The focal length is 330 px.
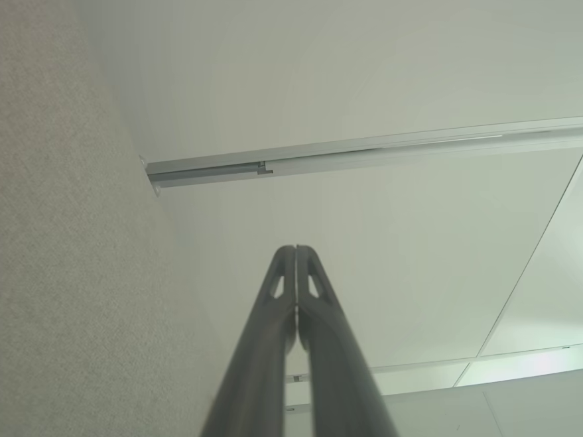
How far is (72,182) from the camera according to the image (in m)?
0.241

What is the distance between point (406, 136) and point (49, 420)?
2.341ft

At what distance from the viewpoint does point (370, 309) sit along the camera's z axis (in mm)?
1064

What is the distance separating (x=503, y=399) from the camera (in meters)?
1.181

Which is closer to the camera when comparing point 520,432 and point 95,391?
point 95,391

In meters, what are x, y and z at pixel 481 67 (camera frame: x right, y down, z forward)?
(0.362, -0.289, 0.617)

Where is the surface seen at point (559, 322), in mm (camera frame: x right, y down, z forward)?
(1007, 392, 1165)

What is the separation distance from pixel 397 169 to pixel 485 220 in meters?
0.311

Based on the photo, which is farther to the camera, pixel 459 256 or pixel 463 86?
pixel 459 256

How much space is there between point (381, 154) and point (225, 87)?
0.360 m

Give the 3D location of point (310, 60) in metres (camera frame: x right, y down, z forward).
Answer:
(0.033, -0.284, 0.595)

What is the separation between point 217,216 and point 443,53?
59.3 cm

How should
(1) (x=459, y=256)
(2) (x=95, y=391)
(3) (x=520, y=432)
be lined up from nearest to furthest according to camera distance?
(2) (x=95, y=391)
(1) (x=459, y=256)
(3) (x=520, y=432)

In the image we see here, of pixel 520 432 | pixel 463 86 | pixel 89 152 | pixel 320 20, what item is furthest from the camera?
pixel 520 432

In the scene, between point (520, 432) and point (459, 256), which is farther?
point (520, 432)

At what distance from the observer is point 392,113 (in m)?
0.670

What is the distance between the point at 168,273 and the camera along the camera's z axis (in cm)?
40.7

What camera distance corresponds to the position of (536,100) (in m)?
0.661

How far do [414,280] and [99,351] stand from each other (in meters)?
0.917

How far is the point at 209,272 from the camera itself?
93.2 cm

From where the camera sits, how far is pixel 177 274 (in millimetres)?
439

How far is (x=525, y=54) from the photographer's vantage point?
23.81 inches

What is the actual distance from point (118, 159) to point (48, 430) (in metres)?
0.230
